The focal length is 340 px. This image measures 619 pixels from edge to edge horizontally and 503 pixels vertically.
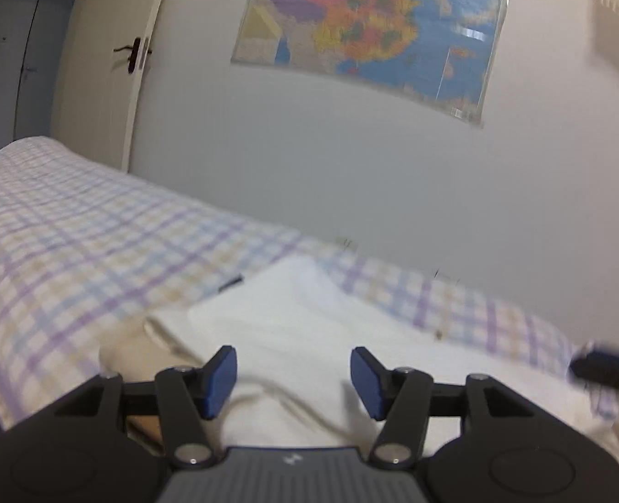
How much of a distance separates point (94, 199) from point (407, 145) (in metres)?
0.954

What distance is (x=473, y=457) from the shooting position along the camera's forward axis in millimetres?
53

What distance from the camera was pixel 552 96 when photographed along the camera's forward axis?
835mm

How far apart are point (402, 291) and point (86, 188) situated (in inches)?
24.97

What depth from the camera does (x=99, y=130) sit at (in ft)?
4.919

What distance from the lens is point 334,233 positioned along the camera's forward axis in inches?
50.76

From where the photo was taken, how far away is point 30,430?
0.159 feet

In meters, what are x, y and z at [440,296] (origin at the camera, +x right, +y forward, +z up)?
(0.184, 0.452, -0.061)

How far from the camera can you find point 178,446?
0.058 meters

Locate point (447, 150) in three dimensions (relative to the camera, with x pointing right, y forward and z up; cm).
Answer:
(46.1, 104.3, 33.8)

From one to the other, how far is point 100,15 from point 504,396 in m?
2.242

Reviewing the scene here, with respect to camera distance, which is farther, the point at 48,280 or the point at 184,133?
the point at 184,133

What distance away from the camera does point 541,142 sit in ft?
2.943

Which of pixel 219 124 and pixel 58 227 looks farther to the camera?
pixel 219 124

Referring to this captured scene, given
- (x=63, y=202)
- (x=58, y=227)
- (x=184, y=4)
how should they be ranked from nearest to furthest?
1. (x=58, y=227)
2. (x=63, y=202)
3. (x=184, y=4)

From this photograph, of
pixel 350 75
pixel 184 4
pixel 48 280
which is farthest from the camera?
pixel 184 4

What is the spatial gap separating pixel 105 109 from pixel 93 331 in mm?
1677

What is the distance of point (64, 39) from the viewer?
4.936 ft

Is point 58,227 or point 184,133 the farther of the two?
point 184,133

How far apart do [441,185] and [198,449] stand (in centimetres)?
115.7

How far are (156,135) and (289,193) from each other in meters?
0.776

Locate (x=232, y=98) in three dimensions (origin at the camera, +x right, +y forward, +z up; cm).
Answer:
(-31.6, 130.9, 64.6)

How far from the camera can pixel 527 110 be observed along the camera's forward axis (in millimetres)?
889
